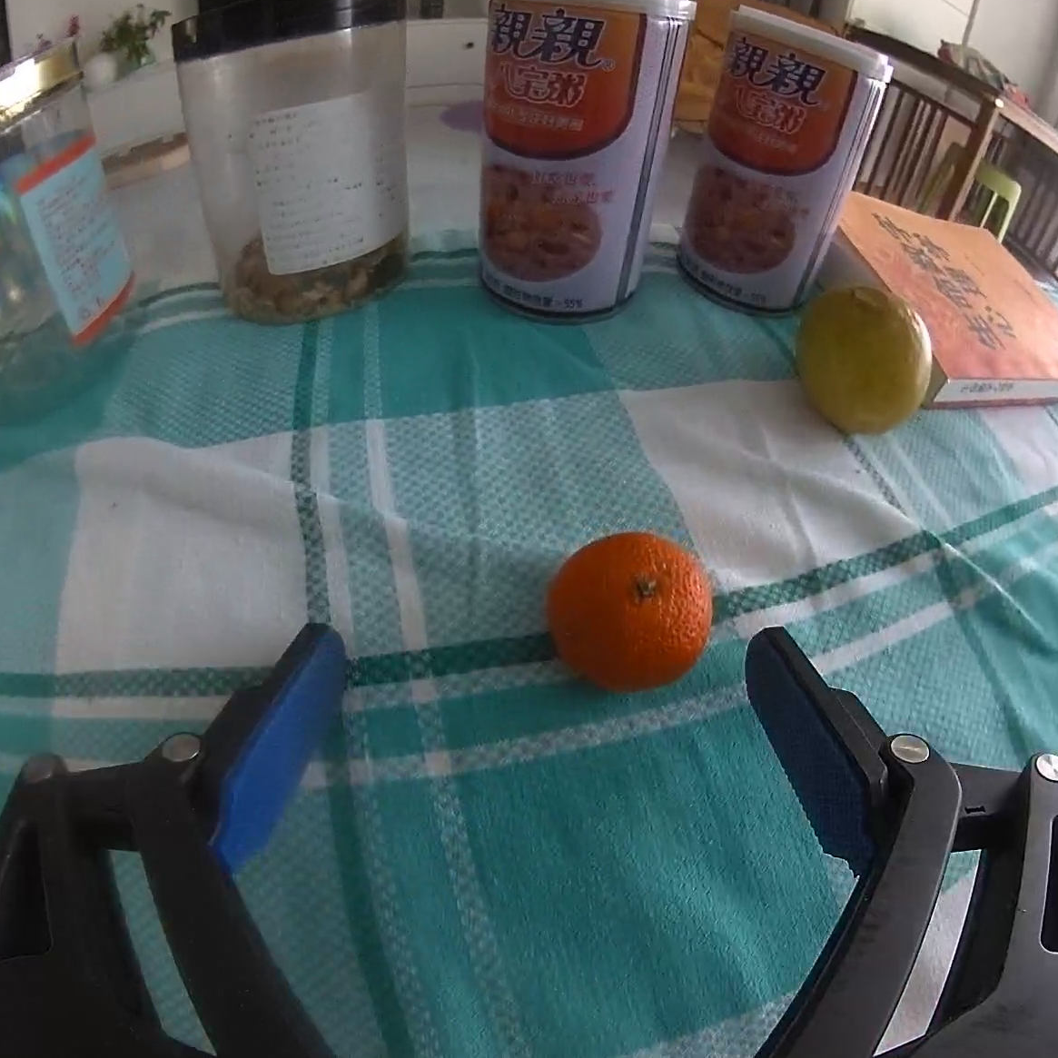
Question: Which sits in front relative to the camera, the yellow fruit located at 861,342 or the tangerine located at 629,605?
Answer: The tangerine sits closer.

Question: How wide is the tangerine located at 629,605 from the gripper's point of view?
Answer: Around 3.4 cm, I'd say.

